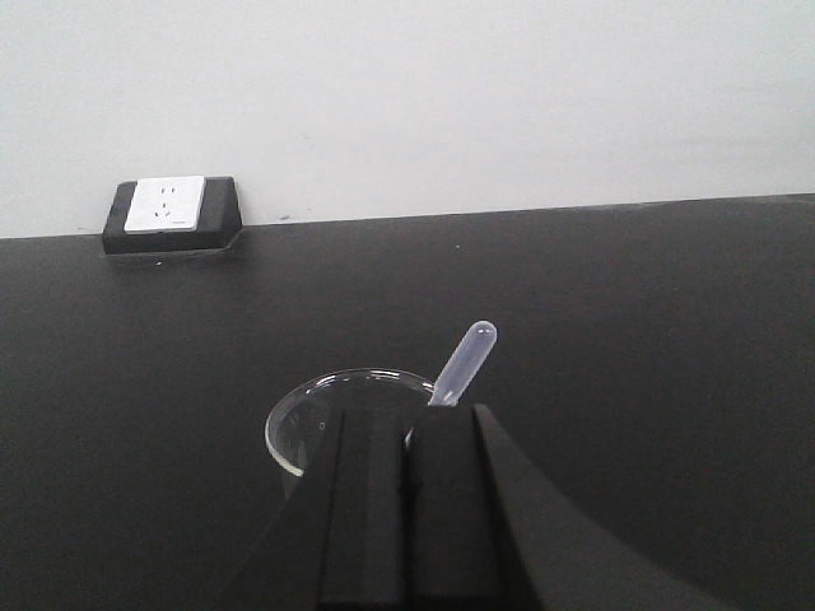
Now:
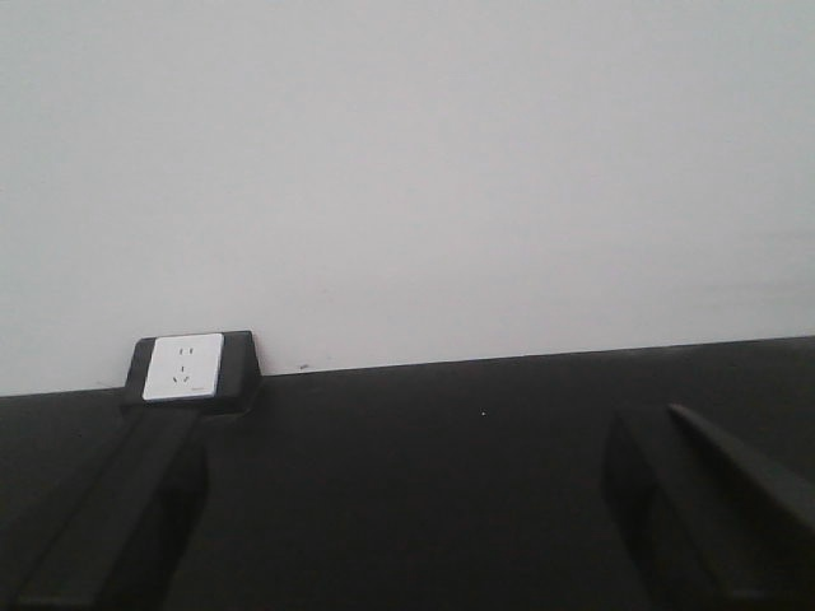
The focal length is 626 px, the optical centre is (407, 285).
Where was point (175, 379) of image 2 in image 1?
[156, 214]
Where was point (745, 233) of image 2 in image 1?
[718, 87]
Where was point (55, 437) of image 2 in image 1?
[37, 264]
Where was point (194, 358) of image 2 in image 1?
[175, 196]
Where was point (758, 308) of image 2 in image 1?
[727, 167]
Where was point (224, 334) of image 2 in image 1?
[206, 178]
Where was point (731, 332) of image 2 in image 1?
[700, 191]
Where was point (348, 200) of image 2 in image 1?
[330, 39]
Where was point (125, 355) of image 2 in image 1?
[106, 201]
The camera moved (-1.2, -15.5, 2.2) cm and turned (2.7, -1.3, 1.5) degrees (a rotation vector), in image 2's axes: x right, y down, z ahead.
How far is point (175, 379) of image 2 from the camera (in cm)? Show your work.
Same point in image 1: (156, 214)
Lens distortion: small
Corrected for the turn = (156, 214) rotated by (-2.7, 1.3, -1.5) degrees = (172, 251)
Shift in y = 251 - 379 = -128 px
Pixels from centre = 251 - 285 = -34 px
Depth = (focal length * move down - pixels from centre * move ahead) / shift = (626 * (-15.5) - (-34) * 2.2) / (-128) = (-9703 - (-74.8)) / (-128) = -9628.2 / (-128) = 75.2 cm
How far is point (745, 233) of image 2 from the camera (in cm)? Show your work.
Same point in image 1: (718, 87)
Lens distortion: small
Corrected for the turn = (718, 87) rotated by (-2.7, 1.3, -1.5) degrees = (726, 109)
Shift in y = 109 - 233 = -124 px
Pixels from centre = 109 - 285 = -176 px
Depth = (focal length * move down - pixels from centre * move ahead) / shift = (626 * (-15.5) - (-176) * 2.2) / (-124) = (-9703 - (-387.2)) / (-124) = -9315.8 / (-124) = 75.1 cm
